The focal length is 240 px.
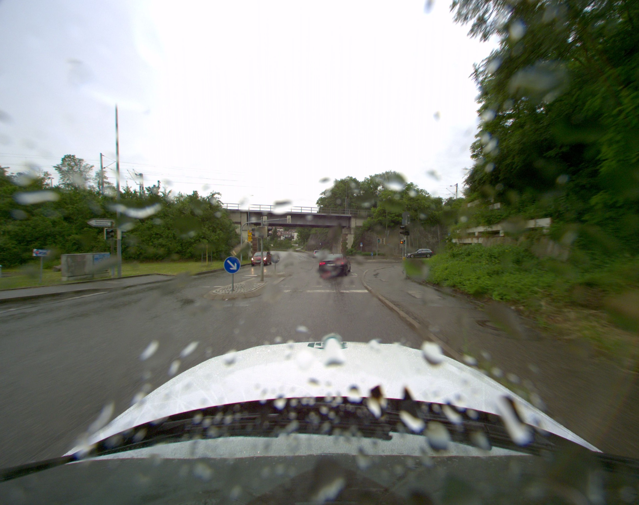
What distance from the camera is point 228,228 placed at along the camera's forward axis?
1370 inches

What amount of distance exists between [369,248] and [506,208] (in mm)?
35615

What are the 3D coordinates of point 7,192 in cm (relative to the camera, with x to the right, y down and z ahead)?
(-3823, -698, 2888)

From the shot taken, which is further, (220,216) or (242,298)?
(220,216)

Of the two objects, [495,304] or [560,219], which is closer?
[495,304]

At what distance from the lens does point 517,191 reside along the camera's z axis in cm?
1052

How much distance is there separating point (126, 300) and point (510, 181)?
15.4 meters

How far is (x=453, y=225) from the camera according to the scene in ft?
51.9

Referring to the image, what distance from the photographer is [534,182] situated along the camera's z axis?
34.2 feet

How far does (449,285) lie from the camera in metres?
8.63

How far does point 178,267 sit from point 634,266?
88.4ft

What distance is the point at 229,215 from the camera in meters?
43.2

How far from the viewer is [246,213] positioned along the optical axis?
145 feet

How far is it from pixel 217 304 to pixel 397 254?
128 ft

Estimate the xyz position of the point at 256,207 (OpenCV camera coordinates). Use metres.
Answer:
(-12.48, -7.84, 44.10)

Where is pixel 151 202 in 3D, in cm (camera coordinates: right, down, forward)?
(-2283, -643, 3172)

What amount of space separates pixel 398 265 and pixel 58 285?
2243 cm

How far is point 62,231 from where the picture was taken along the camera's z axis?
25.9 m

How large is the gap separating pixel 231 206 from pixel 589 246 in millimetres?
44541

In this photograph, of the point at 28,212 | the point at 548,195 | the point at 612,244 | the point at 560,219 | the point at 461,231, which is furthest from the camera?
the point at 28,212

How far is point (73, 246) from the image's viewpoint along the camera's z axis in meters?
25.7

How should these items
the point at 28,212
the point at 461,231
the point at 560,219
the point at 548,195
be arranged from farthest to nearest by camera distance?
1. the point at 28,212
2. the point at 461,231
3. the point at 548,195
4. the point at 560,219

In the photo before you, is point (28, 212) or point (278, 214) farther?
point (278, 214)
